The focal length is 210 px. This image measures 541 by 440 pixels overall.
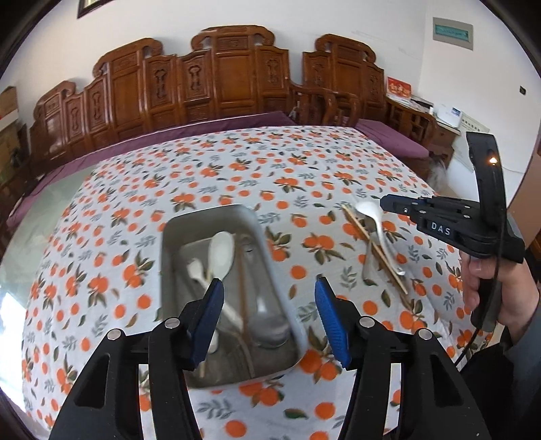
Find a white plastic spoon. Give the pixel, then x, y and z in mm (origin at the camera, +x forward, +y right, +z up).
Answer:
(221, 250), at (265, -63, -27)

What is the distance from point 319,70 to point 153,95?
110.0cm

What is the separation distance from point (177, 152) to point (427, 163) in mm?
1355

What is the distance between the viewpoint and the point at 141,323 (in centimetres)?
20.2

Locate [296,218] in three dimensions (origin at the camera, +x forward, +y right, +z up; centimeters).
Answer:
(33.8, 4.3, 2.0)

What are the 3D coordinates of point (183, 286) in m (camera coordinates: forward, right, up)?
(0.241, -0.111, -0.071)

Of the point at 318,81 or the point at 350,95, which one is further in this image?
the point at 318,81

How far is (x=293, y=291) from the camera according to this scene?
0.808 feet

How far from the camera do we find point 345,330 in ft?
0.227

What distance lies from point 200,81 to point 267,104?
451 mm

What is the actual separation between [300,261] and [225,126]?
0.997 meters

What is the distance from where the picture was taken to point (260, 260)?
0.275 meters

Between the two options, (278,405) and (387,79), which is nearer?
(278,405)

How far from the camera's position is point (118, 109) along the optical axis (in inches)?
35.32

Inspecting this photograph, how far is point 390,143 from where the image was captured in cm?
89.5

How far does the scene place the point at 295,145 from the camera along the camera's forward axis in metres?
0.553

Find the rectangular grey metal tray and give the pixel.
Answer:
(258, 248)

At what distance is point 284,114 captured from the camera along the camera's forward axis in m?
1.130

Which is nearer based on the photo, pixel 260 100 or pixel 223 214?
pixel 223 214
